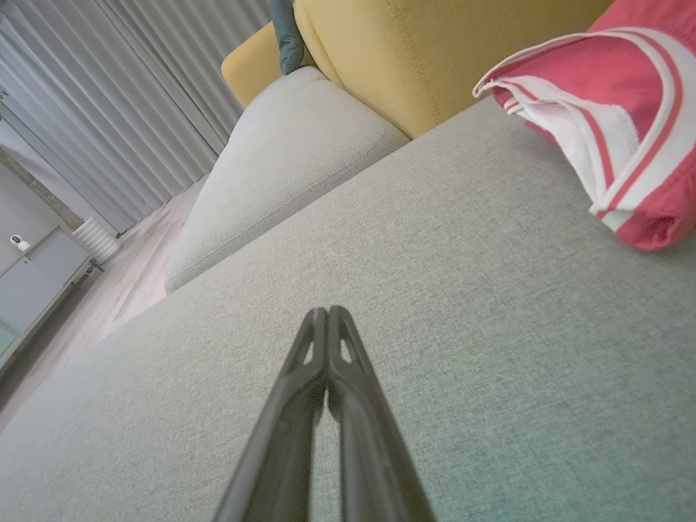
The depth of the spot at pixel <107, 155> is 12 feet.
The spot at pixel <33, 361> is at a depth of 7 feet.
When the spot at pixel <533, 96> and the spot at pixel <75, 253> are compared by distance to the camera, the closer is the spot at pixel <533, 96>.
